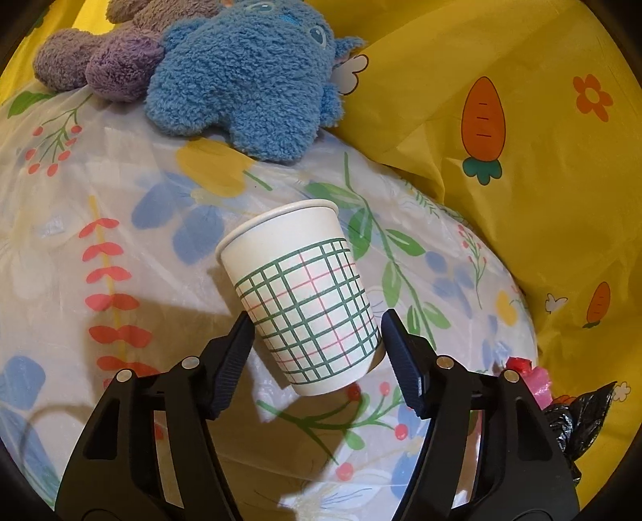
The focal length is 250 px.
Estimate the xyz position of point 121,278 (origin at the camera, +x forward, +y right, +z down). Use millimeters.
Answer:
(100, -106, 12)

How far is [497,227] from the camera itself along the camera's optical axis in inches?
12.61

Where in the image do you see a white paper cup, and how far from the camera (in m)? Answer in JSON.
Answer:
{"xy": [301, 293], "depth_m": 0.092}

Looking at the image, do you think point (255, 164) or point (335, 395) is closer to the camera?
point (335, 395)

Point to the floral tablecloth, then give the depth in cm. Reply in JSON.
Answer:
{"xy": [120, 225], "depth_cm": 11.2}

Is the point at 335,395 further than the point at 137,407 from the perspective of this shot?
Yes

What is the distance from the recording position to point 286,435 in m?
0.103

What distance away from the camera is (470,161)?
0.300 metres

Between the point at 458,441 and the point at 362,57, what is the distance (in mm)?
298

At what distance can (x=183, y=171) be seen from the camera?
152 millimetres

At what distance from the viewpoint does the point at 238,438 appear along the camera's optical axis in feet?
0.300

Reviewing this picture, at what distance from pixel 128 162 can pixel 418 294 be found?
0.270m

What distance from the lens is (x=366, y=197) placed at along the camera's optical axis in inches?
9.44

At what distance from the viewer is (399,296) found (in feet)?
0.662

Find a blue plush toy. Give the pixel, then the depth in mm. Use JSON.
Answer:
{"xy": [249, 80], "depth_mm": 153}

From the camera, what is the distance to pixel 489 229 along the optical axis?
0.330 metres

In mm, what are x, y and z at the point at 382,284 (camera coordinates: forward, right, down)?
(198, 54, 25)

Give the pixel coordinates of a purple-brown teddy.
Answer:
(104, 64)

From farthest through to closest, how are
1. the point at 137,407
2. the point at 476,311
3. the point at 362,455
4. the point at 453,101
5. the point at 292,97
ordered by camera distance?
the point at 476,311 > the point at 453,101 > the point at 292,97 > the point at 362,455 > the point at 137,407

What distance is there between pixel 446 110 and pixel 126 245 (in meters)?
0.347

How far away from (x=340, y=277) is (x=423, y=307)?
0.491 feet
